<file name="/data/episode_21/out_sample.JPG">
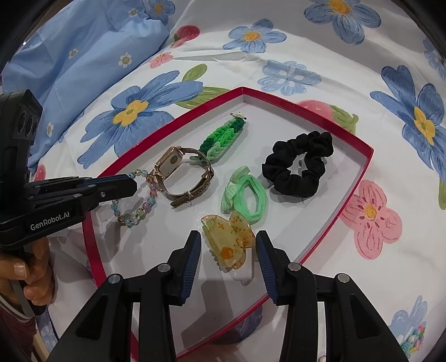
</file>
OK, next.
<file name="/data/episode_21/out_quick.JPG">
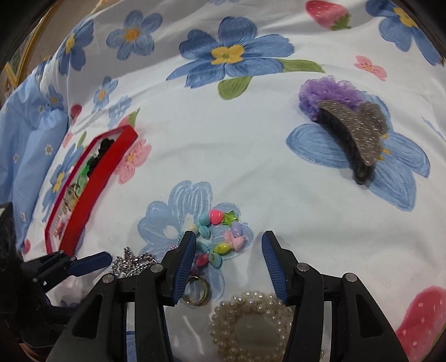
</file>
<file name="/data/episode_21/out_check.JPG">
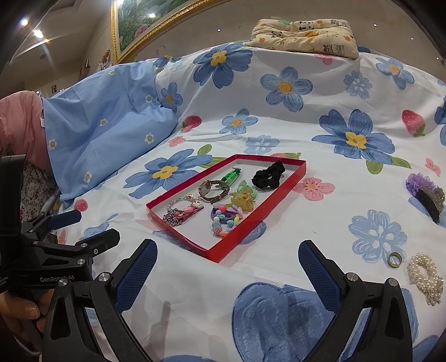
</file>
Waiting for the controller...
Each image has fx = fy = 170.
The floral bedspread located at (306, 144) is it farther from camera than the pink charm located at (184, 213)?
yes
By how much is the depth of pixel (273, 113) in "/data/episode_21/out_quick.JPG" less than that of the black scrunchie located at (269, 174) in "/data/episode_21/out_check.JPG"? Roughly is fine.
18 centimeters
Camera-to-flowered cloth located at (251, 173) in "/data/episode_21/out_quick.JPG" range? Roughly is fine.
15 centimeters
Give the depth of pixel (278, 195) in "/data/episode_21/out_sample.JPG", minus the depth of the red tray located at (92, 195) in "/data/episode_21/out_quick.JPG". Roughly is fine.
-5 centimeters
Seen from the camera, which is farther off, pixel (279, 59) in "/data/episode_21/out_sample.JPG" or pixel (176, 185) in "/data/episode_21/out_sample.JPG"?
pixel (279, 59) in "/data/episode_21/out_sample.JPG"
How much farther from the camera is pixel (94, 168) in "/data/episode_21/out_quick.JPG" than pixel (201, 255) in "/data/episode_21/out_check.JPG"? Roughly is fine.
5 centimeters
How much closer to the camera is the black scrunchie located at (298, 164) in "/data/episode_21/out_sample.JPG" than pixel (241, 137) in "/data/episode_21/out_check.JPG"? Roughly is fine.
40 centimeters
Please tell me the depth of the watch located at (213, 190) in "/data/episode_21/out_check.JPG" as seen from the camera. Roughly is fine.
37 centimeters
